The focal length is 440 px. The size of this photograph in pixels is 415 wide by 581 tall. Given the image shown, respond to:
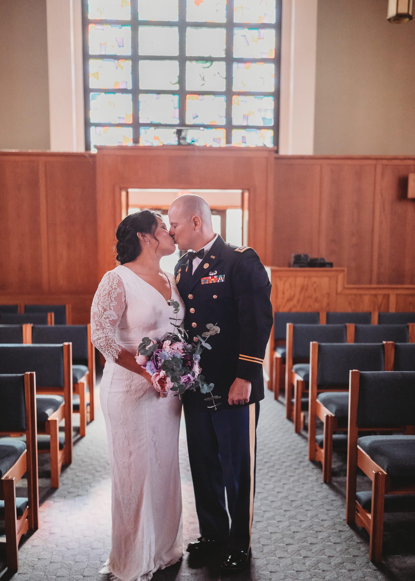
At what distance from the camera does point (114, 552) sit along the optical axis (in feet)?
6.42

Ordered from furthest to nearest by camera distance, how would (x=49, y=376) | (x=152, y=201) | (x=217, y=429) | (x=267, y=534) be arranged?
(x=152, y=201), (x=49, y=376), (x=267, y=534), (x=217, y=429)

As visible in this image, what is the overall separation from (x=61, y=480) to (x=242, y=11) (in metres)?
8.79

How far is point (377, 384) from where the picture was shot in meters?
2.35

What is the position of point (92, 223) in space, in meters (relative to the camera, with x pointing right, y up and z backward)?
(-1.68, 0.97, -6.43)

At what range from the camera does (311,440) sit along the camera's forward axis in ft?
10.6

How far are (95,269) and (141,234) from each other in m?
4.71

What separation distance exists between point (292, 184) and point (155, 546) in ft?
18.8

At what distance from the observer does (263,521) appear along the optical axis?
2477 millimetres

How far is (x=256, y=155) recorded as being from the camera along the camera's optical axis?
6.15 meters

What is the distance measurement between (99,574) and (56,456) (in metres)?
0.96

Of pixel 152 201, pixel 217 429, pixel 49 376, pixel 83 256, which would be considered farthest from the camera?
pixel 152 201

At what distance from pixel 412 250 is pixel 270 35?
499cm

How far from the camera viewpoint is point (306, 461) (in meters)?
3.23

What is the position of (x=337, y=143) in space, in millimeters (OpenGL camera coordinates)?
(2480, 2796, -8344)

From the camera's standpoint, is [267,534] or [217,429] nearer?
[217,429]

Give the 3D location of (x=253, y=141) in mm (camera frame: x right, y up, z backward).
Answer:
(897, 2932, -8617)

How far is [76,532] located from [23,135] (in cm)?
745

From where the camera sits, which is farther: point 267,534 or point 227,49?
point 227,49

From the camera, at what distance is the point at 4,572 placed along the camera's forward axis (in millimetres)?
2037

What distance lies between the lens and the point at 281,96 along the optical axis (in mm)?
8398

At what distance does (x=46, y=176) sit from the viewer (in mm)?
6375

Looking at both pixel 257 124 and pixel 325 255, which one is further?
pixel 257 124
